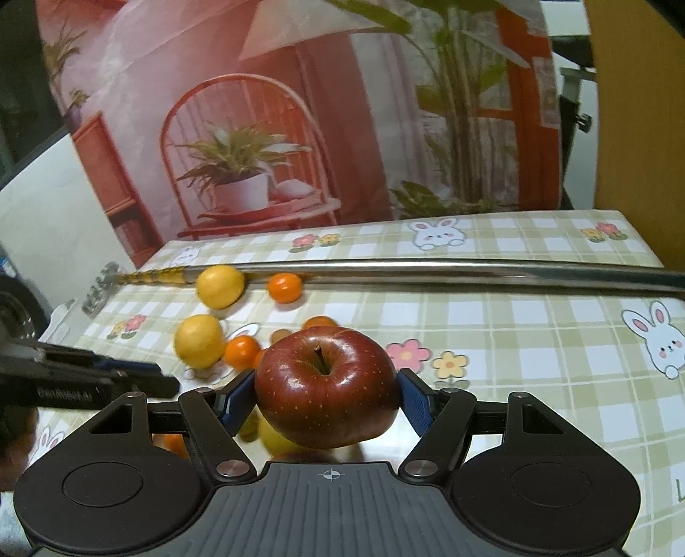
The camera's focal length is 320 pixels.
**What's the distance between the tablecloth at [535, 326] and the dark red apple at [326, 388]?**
23.7 centimetres

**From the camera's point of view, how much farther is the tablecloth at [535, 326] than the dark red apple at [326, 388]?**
13.8 centimetres

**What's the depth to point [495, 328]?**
26.6 centimetres

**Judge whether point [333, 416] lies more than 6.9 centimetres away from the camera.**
Yep

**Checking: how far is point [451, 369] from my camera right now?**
25.0 centimetres

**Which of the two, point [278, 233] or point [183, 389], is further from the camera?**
Point [278, 233]

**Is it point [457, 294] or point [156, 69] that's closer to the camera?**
Point [457, 294]

